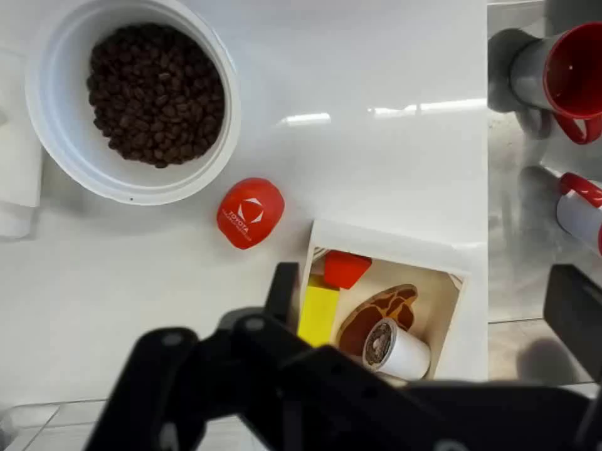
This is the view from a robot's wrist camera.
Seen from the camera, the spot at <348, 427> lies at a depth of 7.8 centimeters.
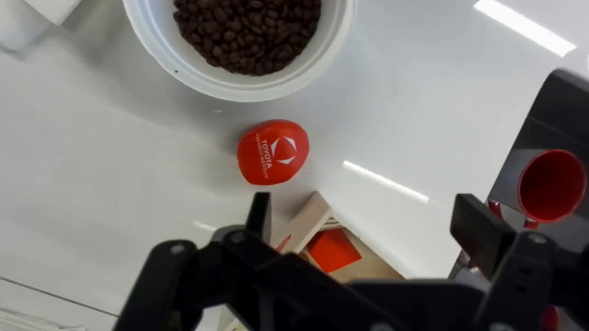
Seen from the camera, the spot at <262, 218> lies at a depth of 13.1 centimeters.
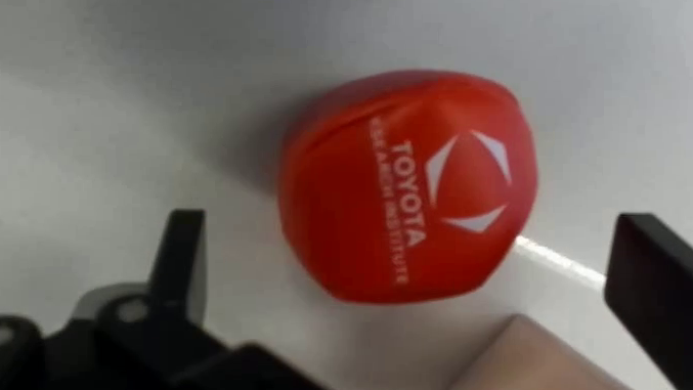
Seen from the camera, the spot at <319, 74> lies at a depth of 19.1 centimeters.
